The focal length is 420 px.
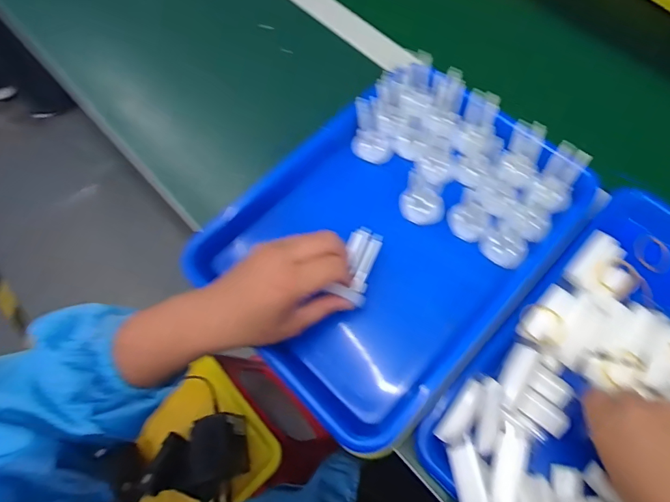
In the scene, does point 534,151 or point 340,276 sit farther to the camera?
point 534,151

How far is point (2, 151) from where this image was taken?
1363 mm

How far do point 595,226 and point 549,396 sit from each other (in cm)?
16.7

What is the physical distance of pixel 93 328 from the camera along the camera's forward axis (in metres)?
0.339

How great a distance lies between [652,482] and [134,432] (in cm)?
36.5

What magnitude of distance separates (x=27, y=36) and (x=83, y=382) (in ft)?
1.923

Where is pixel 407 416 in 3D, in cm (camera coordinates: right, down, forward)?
(5.8, 13.0, 32.2)

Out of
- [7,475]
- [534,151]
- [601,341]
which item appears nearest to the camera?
[7,475]

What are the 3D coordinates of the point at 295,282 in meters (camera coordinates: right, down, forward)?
(-0.026, 0.022, 0.295)

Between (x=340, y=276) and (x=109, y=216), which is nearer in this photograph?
(x=340, y=276)

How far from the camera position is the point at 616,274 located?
0.362m

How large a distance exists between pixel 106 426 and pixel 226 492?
13.14 inches

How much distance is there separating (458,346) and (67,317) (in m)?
0.299

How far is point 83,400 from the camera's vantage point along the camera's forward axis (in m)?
0.301

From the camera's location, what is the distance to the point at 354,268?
0.368 m

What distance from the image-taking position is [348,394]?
0.353m

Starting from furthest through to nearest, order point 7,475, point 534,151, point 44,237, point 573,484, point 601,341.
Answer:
point 44,237 > point 534,151 > point 601,341 > point 573,484 > point 7,475

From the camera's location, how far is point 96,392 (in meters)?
0.308

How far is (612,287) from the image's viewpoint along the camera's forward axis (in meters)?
0.360

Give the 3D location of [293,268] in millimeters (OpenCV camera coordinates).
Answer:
(-27, 12, 295)

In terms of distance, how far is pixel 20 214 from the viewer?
135.2 centimetres

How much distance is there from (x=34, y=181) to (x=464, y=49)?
136.3 cm

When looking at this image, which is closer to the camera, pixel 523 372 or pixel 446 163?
pixel 523 372
